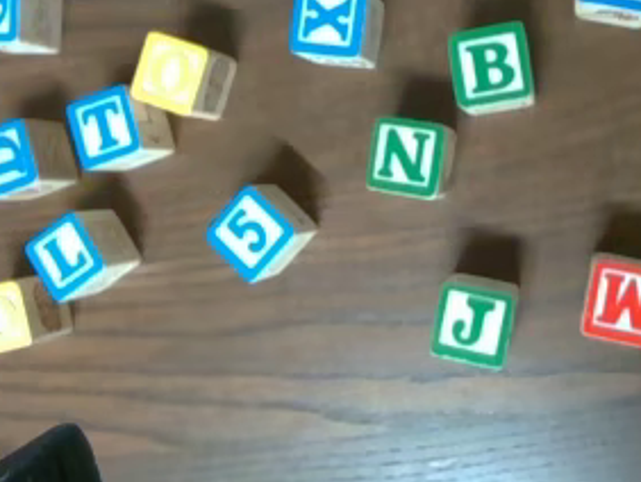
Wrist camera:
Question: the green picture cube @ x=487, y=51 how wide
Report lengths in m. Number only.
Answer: 0.029

